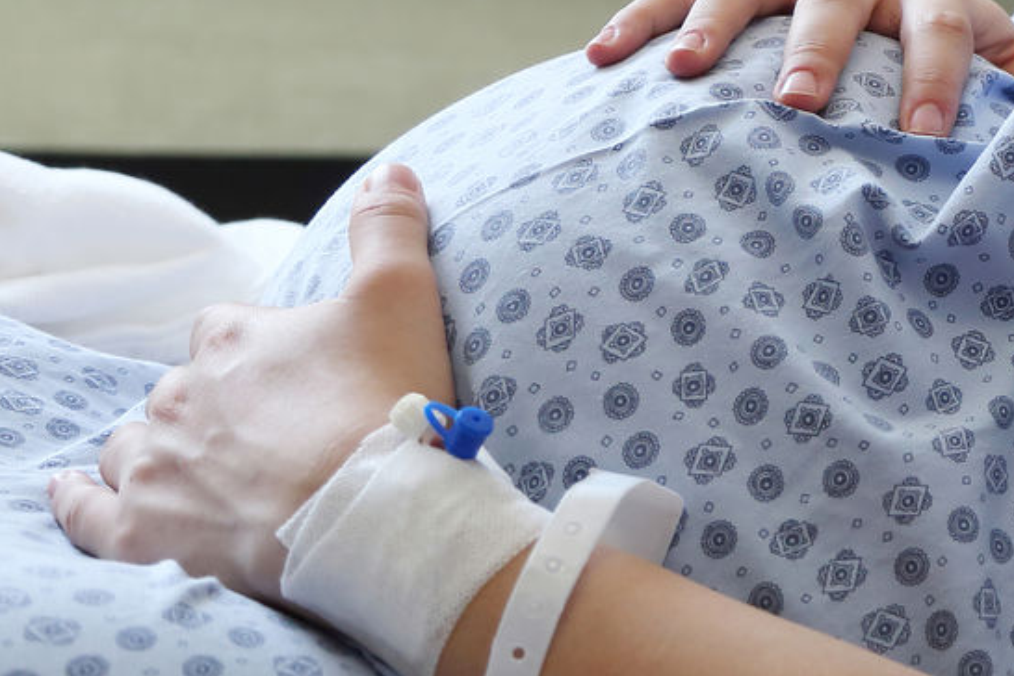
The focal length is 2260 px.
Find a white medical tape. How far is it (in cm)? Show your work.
Pixel: (403, 546)
Endpoints: (309, 610), (507, 478)
Size in the image = √((507 - 309)² + (610 - 478)²) = 238 px
Actual size ≈ 7.0 cm
Distance = focal length · actual size / size in the image = 2260 · 7.0 / 238 = 66.5 cm
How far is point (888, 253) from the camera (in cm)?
75.5
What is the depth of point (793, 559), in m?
0.701
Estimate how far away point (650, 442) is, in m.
0.714
